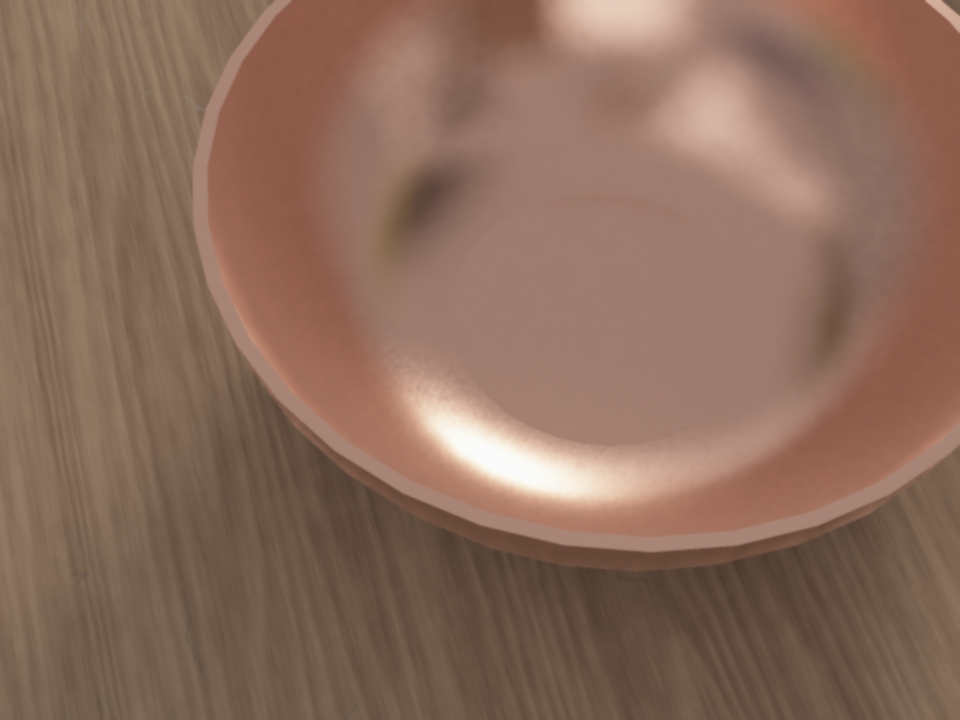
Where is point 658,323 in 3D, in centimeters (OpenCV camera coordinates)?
(4.2, -0.9, 40.3)

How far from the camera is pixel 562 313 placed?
1.327ft

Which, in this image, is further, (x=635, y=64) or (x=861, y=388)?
(x=635, y=64)

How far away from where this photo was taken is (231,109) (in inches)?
14.69

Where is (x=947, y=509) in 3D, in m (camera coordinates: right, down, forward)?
(0.104, 0.033, 0.382)

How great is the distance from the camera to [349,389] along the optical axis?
0.38 meters

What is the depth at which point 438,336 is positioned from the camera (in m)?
0.40

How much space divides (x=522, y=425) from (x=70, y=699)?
114 millimetres

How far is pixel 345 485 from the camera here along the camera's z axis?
0.38 m

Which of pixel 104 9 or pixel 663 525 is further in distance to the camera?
pixel 104 9

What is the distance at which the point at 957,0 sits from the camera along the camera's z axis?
0.47 meters

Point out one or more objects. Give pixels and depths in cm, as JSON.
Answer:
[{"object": "bowl", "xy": [599, 260], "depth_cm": 41.3}]

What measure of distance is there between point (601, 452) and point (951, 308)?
3.26 inches

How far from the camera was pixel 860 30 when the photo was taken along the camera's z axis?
0.41 meters

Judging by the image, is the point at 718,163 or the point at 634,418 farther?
the point at 718,163

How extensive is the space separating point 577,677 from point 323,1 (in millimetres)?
163

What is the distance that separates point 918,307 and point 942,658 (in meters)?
0.08

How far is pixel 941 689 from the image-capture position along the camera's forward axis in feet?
1.17
